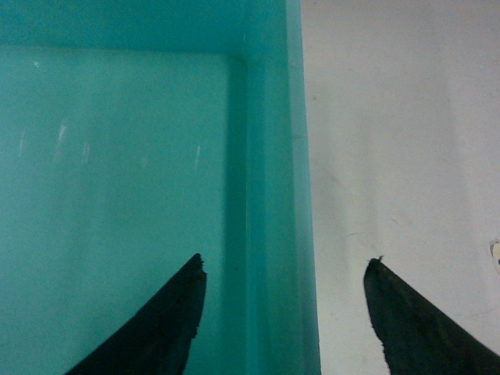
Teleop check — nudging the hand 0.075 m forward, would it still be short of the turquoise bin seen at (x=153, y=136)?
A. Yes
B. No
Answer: A.
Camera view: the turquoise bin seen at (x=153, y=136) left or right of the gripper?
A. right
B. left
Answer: B.
